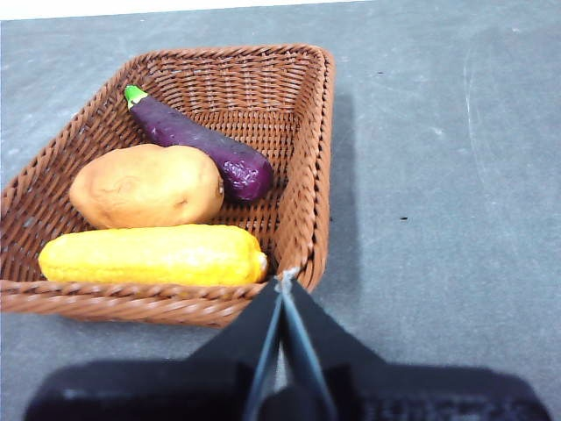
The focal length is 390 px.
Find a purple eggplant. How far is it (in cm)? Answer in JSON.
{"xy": [246, 171], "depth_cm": 26.3}
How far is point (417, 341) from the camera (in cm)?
21.7
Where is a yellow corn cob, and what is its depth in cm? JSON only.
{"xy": [186, 254], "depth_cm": 20.6}
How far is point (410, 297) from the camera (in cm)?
23.8
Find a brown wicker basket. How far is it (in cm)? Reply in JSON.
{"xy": [266, 96], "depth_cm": 38.7}
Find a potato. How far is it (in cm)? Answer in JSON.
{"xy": [146, 184], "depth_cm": 22.7}
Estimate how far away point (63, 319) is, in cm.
24.1
